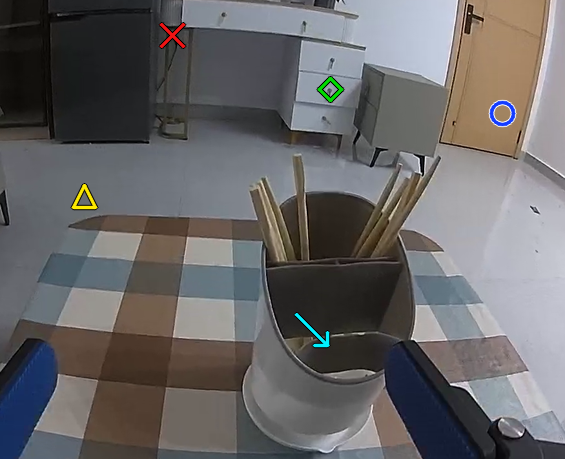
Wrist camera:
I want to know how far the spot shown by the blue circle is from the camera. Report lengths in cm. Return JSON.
{"answer_cm": 266}
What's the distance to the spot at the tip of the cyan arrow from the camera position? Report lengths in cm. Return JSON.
{"answer_cm": 26}
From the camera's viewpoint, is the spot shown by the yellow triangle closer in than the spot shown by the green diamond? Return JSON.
{"answer": true}
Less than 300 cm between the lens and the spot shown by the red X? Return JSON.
{"answer": true}
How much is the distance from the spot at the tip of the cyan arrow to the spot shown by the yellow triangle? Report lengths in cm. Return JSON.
{"answer_cm": 127}
